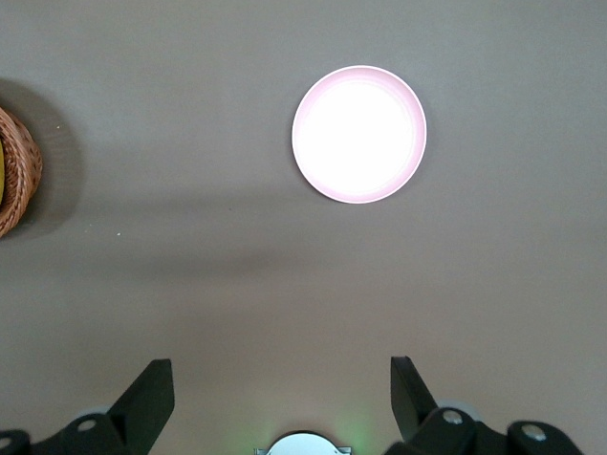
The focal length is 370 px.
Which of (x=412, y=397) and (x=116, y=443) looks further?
(x=412, y=397)

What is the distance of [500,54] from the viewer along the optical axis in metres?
0.526

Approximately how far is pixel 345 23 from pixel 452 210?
322mm

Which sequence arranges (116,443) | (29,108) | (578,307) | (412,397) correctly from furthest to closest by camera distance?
1. (578,307)
2. (29,108)
3. (412,397)
4. (116,443)

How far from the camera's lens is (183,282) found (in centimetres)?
62.3

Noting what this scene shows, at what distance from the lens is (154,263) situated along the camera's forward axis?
61.5 cm

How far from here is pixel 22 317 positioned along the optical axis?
0.645 meters

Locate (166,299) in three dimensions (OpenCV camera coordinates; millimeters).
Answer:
(-233, 123, 631)

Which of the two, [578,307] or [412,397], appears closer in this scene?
[412,397]

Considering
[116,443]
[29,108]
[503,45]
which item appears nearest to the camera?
[116,443]

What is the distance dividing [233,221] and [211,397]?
335 mm

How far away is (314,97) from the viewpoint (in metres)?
0.534

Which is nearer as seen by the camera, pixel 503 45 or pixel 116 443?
pixel 116 443

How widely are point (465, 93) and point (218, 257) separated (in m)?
0.457

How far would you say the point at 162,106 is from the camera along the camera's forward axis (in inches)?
21.90

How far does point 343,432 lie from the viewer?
2.246 feet

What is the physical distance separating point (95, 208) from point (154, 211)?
0.097m

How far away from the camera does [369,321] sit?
2.069ft

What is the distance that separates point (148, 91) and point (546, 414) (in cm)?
87.8

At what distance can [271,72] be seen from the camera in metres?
0.541

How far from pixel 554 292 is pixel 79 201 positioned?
79.6 centimetres

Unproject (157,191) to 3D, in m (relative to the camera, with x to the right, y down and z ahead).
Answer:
(-0.232, -0.057, 0.587)

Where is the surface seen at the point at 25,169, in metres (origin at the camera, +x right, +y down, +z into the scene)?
(-0.390, -0.081, 0.517)
